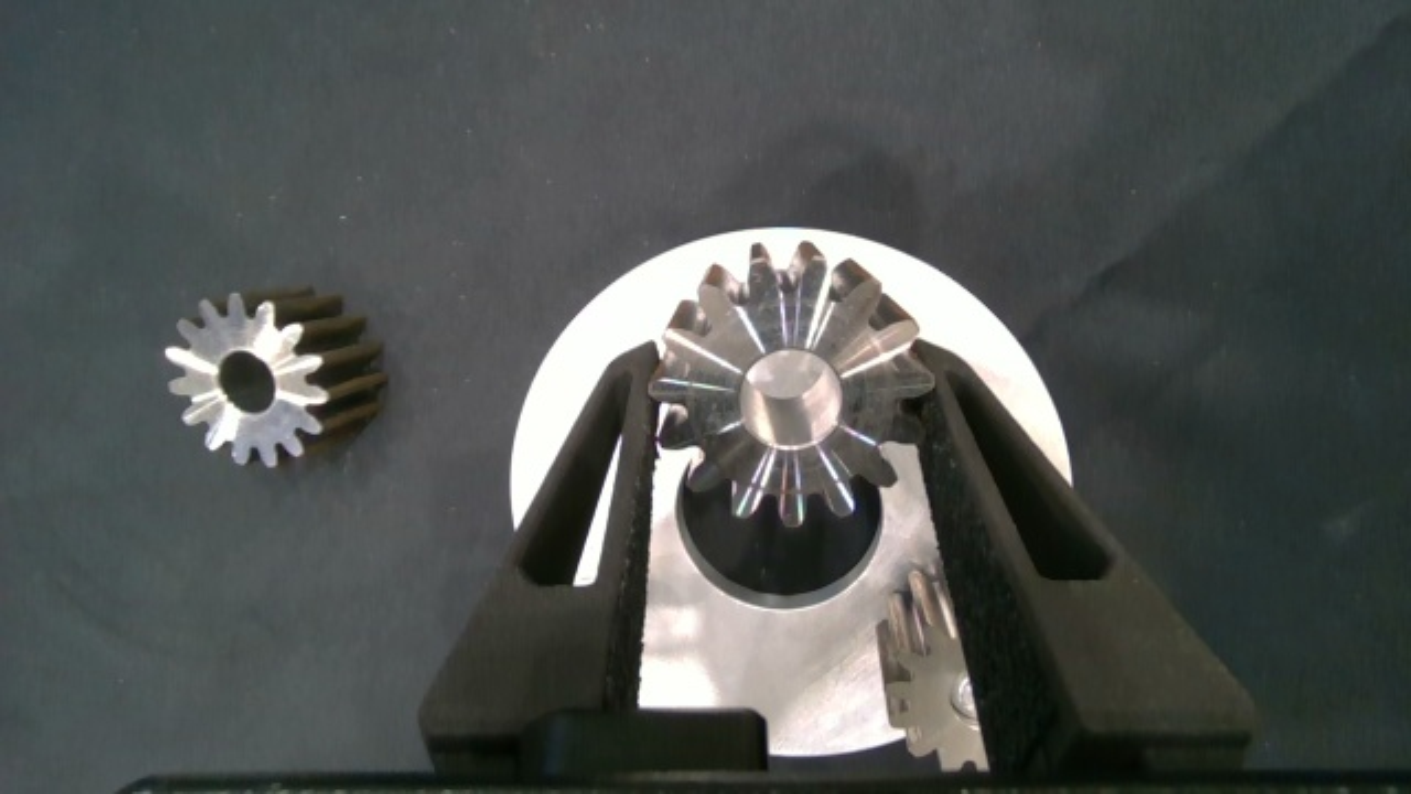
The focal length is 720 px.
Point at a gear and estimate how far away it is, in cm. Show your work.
Pixel: (281, 387)
Edge pixels: (266, 294), (287, 454)
Size in pixels = √((287 − 266)² + (454 − 294)²) = 161 px
Real size ≈ 3.7 cm
Depth = focal length × real size / size in pixels = 720 × 3.7 / 161 = 16.5 cm
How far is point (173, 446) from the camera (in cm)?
20.6
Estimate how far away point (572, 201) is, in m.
0.174
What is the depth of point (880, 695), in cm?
18.3
